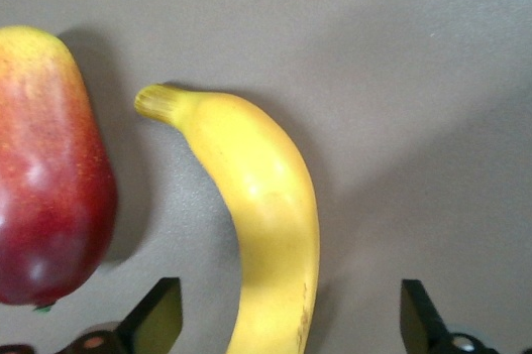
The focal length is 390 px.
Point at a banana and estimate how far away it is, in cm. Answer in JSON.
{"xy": [260, 210], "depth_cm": 16.3}
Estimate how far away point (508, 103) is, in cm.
18.4
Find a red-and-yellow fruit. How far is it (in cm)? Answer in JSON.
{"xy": [40, 202], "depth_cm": 15.2}
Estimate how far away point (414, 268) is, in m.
0.197
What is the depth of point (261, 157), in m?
0.163
